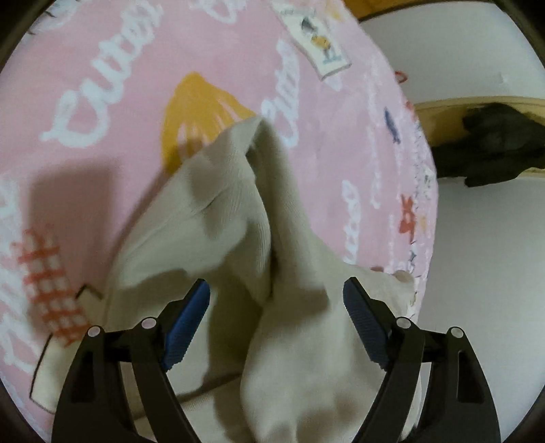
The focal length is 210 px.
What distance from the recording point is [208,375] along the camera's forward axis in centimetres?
14.4

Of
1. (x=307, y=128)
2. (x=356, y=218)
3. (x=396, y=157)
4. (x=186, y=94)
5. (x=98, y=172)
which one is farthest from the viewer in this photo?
(x=396, y=157)

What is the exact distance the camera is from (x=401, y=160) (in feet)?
1.607

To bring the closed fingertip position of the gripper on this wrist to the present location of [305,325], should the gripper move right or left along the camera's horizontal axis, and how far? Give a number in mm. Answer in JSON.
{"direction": "right", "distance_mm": 24}

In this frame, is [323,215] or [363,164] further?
[363,164]

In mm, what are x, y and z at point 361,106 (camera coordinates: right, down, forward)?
(176, -239, 344)

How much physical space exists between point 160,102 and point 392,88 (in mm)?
739

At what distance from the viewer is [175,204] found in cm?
12.4

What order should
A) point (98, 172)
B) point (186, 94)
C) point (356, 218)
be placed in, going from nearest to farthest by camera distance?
point (98, 172), point (186, 94), point (356, 218)

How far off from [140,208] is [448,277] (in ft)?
6.615

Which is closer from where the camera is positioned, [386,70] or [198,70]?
[198,70]

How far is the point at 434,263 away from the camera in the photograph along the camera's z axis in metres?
1.450

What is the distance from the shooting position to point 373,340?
72 millimetres

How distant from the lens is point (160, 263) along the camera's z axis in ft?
0.418

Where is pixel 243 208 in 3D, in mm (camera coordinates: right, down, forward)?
(-20, -11, 137)

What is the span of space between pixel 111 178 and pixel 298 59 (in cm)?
28.5

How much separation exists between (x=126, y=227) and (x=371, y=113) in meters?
0.475

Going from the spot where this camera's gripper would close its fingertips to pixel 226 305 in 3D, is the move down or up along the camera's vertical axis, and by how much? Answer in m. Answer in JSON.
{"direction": "down", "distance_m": 0.030}

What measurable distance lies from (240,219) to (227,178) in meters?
0.029

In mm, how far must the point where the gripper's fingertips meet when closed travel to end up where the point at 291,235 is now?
34

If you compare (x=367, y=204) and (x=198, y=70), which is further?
(x=367, y=204)

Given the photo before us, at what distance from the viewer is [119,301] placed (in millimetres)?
108

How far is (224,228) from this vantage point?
14.1 centimetres

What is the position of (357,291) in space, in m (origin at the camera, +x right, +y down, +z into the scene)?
(0.042, 0.033, 0.095)

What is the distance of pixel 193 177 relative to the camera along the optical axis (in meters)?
0.130

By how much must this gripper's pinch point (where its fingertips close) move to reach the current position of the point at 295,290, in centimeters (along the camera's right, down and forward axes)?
(1.6, 1.2, 1.4)

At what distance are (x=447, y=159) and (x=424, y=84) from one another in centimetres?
65.3
